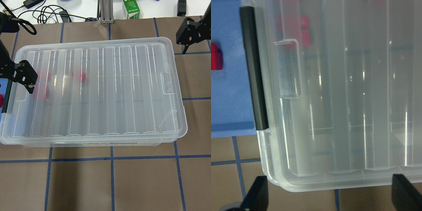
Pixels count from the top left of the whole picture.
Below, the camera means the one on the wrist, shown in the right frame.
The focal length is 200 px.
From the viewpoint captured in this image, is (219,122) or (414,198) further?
(219,122)

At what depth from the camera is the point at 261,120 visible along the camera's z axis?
29.8 cm

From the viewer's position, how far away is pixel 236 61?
0.460 metres

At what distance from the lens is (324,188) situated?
1.050ft

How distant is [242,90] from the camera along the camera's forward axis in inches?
18.60

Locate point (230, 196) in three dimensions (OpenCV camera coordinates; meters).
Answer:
(-0.224, 0.238, 0.529)

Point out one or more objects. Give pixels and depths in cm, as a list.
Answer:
- black bar (253,71): 28.5 cm

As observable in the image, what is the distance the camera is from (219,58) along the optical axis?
1.480 feet

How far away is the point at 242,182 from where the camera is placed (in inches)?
20.52

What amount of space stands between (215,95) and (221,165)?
179mm

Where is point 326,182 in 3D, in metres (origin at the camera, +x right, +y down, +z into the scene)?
(0.016, 0.121, 0.320)

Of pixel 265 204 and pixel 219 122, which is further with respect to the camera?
pixel 219 122

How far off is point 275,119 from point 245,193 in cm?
32.9

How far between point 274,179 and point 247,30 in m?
0.226

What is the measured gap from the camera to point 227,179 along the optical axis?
1.703ft

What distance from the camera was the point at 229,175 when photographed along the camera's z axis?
0.517 meters

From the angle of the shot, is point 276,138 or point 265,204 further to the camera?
point 276,138

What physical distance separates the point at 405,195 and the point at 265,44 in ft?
0.827
